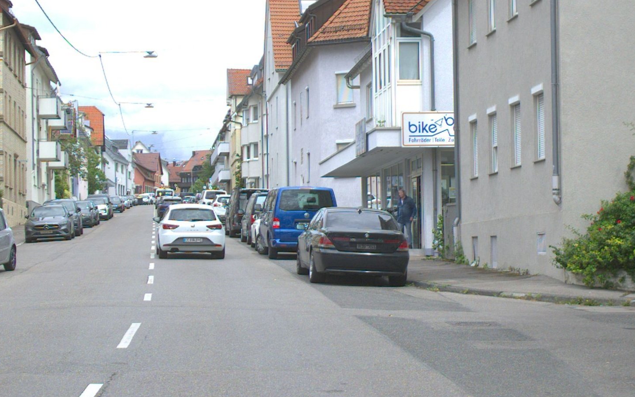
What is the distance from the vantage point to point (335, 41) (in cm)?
6425

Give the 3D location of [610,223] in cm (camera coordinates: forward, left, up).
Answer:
(2610, -507, -42)

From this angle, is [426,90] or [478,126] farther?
[426,90]

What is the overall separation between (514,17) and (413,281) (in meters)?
6.03

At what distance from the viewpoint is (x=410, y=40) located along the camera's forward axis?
41649 mm

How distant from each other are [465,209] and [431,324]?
1860 cm

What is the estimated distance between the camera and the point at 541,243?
28799 millimetres

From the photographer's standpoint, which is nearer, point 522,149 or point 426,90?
point 522,149

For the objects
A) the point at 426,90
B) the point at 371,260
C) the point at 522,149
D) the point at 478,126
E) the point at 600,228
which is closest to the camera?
the point at 600,228

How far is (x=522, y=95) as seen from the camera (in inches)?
1194

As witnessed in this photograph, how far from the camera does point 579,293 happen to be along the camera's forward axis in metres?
25.2

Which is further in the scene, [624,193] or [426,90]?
[426,90]

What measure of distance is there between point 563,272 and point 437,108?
580 inches

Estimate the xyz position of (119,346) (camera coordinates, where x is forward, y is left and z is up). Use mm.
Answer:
(15734, 2074, -1548)

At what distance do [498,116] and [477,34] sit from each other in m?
2.97

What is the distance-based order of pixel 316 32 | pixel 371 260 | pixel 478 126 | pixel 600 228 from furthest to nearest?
pixel 316 32, pixel 478 126, pixel 371 260, pixel 600 228

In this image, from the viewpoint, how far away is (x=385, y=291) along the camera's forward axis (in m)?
26.9

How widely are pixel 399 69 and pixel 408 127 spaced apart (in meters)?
2.45

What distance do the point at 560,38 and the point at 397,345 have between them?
1243 centimetres

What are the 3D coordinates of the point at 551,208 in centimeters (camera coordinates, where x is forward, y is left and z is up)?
(2814, -437, -18)

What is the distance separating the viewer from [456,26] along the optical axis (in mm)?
41595

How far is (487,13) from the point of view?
33.9 meters

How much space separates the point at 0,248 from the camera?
3246 cm
